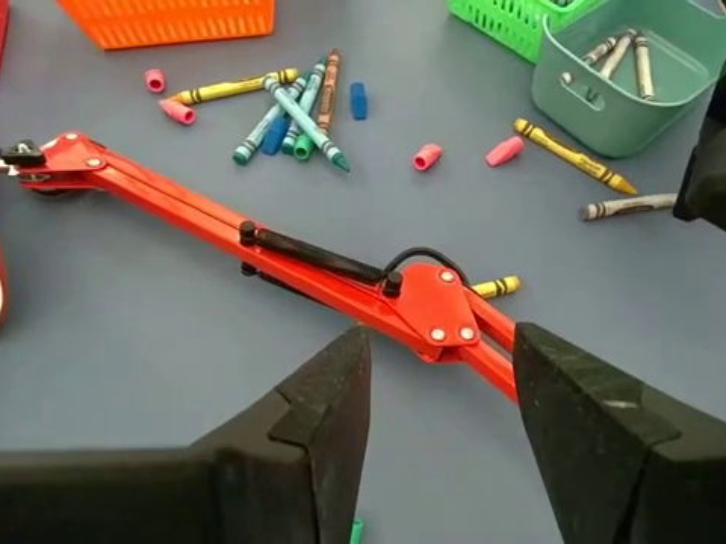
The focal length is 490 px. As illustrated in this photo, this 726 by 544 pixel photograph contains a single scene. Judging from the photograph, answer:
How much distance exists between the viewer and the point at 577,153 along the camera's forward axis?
0.313 m

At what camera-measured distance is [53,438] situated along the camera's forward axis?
241 millimetres

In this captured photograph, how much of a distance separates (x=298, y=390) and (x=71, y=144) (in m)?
0.281

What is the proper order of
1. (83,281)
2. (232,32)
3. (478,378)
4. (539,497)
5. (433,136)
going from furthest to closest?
(232,32) > (433,136) > (83,281) > (478,378) > (539,497)

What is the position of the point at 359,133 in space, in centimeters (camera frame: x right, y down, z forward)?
(-0.2, -9.3, 33.0)

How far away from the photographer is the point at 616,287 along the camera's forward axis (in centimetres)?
27.6

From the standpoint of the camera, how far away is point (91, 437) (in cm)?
24.1

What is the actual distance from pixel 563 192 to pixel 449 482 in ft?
0.626

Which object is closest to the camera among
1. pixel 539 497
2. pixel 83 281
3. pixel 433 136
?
pixel 539 497

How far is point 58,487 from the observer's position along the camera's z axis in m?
0.037

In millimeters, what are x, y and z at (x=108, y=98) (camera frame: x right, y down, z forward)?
(-173, -118, 344)

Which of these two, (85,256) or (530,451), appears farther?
(85,256)

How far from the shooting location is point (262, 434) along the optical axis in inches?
2.49

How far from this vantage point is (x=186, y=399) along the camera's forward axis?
9.80 inches

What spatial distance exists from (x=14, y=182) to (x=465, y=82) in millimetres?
302

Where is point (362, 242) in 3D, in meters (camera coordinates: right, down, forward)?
(0.000, -0.017, 0.290)

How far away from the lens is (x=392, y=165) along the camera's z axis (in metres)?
0.317

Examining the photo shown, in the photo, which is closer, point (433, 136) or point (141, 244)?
point (141, 244)

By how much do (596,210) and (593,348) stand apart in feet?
0.288

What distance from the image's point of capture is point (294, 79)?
0.346 m

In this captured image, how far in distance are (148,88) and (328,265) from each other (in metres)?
0.213

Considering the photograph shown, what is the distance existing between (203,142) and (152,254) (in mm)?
85

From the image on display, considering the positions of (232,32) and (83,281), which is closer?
(83,281)
